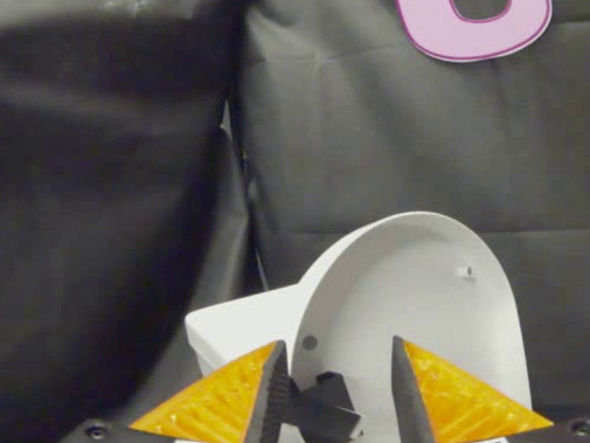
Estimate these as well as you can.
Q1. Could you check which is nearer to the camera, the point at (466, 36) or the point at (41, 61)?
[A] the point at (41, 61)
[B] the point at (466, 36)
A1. [A]

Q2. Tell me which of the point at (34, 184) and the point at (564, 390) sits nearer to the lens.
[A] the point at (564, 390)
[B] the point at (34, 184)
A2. [B]

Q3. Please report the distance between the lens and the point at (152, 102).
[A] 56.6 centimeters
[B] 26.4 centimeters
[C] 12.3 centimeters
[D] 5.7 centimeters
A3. [A]

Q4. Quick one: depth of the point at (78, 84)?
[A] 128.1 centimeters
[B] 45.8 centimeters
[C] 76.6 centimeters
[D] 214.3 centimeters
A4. [B]

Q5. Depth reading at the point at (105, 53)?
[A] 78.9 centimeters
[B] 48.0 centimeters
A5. [B]

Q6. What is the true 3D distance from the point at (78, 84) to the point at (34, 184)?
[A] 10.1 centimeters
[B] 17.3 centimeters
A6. [B]

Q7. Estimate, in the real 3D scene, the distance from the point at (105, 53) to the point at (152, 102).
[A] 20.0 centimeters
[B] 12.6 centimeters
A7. [B]

